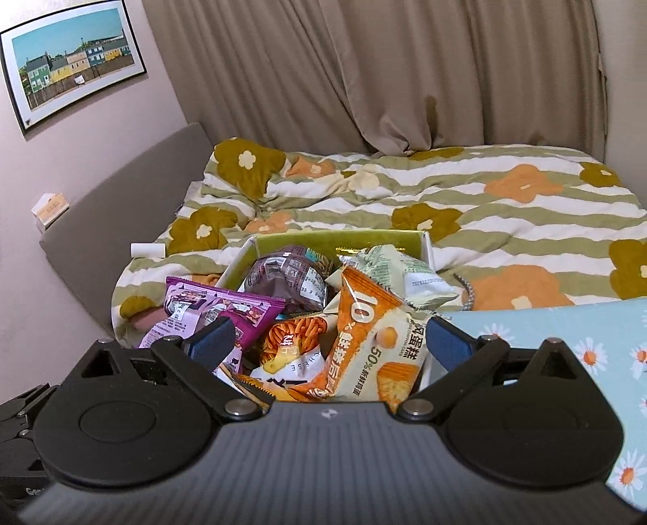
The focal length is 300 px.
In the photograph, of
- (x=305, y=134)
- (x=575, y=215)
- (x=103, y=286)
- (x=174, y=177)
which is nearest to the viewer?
(x=575, y=215)

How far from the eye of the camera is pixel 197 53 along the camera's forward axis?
1217mm

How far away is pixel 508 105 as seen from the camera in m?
1.07

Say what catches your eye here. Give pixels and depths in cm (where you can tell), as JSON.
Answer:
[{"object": "green inner wall", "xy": [324, 241], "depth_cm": 40.3}, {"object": "pale blue daisy cloth", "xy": [566, 335]}, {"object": "purple bag", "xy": [227, 309], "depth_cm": 26.4}, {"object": "grey headboard", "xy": [121, 218], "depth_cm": 101.4}, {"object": "dark maroon pack", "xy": [283, 275], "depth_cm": 32.6}]

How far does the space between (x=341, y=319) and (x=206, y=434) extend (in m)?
0.17

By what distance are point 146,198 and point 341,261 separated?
3.730ft

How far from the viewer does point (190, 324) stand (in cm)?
23.9

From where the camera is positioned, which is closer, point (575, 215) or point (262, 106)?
point (575, 215)

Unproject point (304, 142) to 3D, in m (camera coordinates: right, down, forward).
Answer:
(-0.124, -0.572, 1.509)

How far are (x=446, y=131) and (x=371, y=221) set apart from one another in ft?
2.17

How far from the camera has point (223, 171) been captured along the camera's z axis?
3.879 ft

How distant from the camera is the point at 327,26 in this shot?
3.211ft

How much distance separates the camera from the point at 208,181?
1223mm

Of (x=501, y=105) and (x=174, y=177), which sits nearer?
(x=501, y=105)

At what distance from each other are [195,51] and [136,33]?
0.38 meters

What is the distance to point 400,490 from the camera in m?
0.04

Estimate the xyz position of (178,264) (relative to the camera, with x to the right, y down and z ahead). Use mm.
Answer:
(-452, 39, 832)

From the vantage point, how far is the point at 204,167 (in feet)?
4.84
